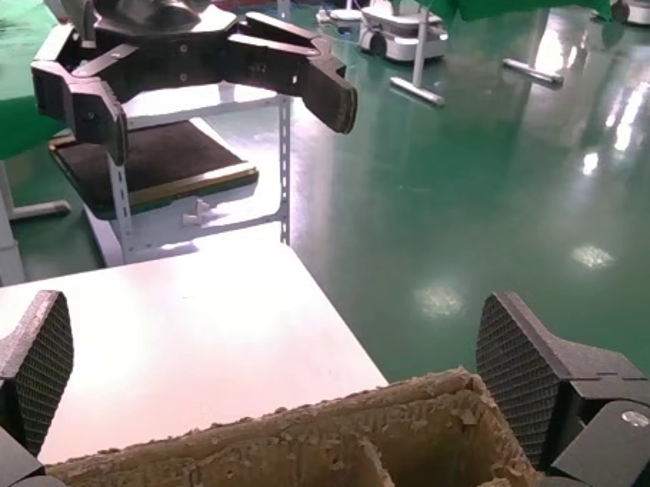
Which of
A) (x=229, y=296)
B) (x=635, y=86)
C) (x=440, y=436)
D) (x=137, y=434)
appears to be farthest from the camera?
(x=635, y=86)

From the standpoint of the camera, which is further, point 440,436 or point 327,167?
point 327,167

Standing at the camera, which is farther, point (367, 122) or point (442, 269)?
point (367, 122)

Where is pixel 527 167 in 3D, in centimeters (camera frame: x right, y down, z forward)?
(93.4, -35.2, 310.8)

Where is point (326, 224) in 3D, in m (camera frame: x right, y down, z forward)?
(-0.003, -0.074, 2.565)

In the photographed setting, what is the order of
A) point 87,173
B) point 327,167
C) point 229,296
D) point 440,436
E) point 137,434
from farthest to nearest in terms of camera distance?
point 327,167 → point 87,173 → point 229,296 → point 137,434 → point 440,436

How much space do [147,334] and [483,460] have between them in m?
0.61

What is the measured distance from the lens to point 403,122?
3.60 m

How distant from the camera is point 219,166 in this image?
6.480ft

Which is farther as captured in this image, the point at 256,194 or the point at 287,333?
the point at 256,194

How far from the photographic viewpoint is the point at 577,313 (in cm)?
213.4

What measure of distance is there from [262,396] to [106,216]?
3.559ft

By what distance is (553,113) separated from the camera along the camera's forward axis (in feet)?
12.29

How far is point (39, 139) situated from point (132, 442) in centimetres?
83.7

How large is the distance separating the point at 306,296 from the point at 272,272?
9.1 centimetres

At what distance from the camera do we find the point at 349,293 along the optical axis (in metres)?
2.16

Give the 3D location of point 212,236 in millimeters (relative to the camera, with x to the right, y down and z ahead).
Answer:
(-328, -21, 1776)

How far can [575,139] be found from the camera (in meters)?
3.42

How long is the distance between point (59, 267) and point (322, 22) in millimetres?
4003

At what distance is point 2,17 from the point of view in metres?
1.91

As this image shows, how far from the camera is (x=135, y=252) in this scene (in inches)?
65.54

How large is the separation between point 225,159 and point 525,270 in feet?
3.75

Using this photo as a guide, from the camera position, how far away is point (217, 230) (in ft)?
5.77
